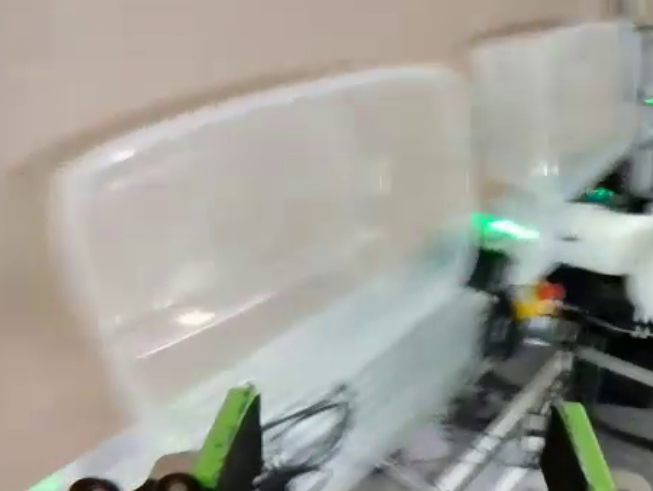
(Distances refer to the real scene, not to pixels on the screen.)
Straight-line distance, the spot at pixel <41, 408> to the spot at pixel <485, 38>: 617 mm.
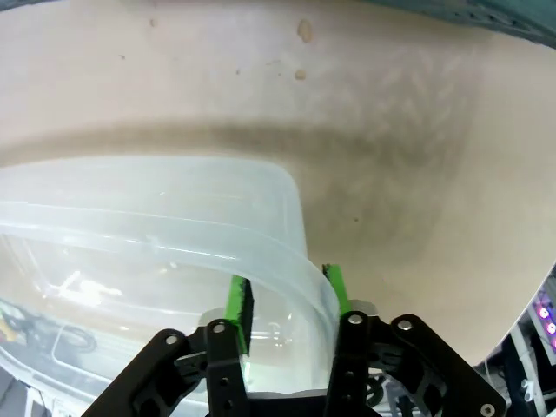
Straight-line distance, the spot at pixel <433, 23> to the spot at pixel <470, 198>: 102 mm.
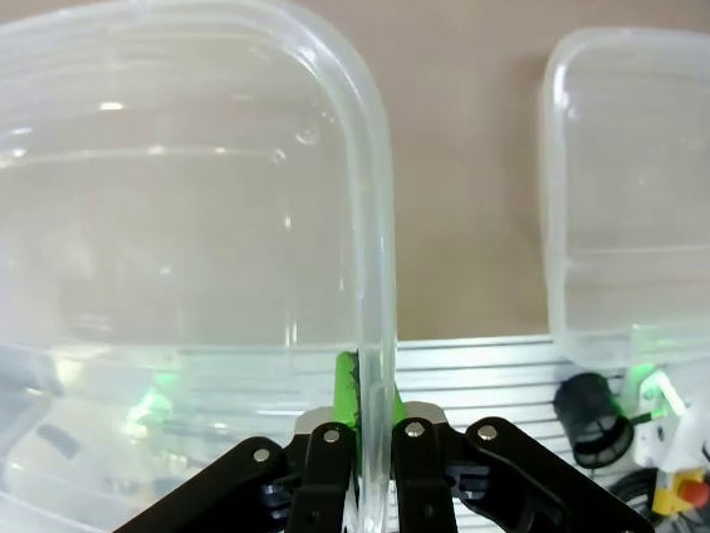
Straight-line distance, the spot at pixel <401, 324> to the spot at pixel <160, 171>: 235 mm.
